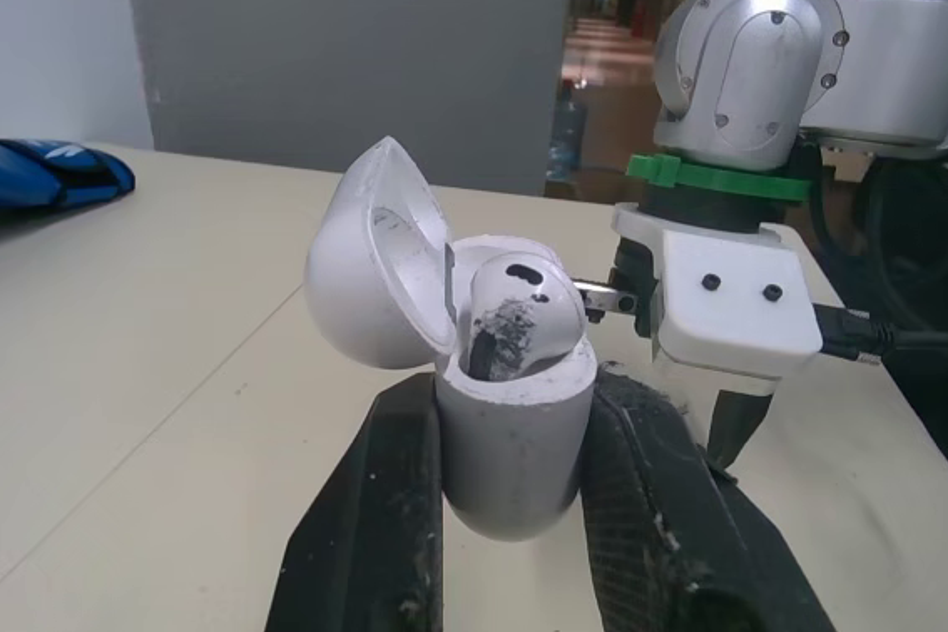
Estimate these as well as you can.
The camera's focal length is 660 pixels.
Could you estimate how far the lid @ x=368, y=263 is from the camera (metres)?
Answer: approx. 0.076 metres
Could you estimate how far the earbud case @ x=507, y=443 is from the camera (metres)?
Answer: approx. 0.078 metres
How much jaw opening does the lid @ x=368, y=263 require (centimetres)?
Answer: approx. 1.8 centimetres
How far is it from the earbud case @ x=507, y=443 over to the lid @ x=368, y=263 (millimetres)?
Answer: approx. 27 millimetres
